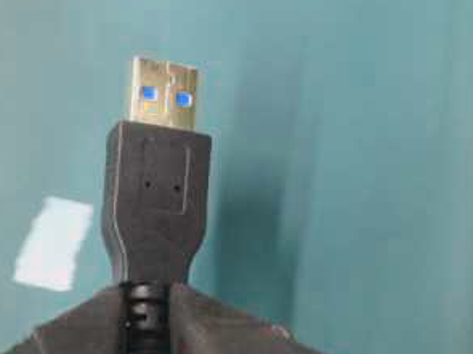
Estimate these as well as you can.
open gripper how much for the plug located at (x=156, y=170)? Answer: Approximately 0.016 m.
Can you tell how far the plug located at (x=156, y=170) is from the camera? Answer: Approximately 0.166 m.
